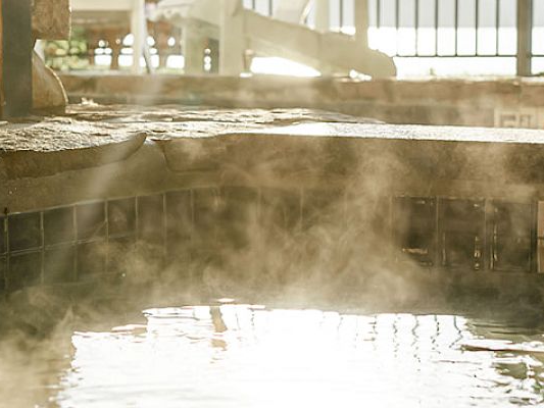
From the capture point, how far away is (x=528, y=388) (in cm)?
217

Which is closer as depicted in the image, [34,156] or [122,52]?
[34,156]

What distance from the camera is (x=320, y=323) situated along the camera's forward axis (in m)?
2.66

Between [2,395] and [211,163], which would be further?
[211,163]

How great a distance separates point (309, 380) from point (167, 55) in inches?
408

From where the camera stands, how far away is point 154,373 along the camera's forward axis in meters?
2.25

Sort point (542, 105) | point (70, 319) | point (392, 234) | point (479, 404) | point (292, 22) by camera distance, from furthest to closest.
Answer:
1. point (292, 22)
2. point (542, 105)
3. point (392, 234)
4. point (70, 319)
5. point (479, 404)

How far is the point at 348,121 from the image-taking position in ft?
14.0

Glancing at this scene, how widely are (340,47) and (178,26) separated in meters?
1.12

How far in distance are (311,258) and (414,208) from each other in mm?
258

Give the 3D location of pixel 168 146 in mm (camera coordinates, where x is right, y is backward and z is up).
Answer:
(-237, -3514, 133)

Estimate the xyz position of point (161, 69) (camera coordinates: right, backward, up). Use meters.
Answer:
(-0.84, -11.59, 1.02)

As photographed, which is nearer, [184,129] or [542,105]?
[184,129]

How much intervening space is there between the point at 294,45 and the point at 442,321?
27.3 ft

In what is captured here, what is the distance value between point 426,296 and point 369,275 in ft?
0.87

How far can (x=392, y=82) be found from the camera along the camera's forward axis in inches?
283

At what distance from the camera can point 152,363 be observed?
7.62 ft

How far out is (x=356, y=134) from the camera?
139 inches

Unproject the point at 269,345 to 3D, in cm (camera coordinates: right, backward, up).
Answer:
(0, -247, -23)

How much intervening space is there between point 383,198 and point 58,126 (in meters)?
0.79

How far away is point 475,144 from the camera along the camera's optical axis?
3.26m

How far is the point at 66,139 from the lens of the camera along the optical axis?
3.31 metres

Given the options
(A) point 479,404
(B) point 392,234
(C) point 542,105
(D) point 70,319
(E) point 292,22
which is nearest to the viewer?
(A) point 479,404
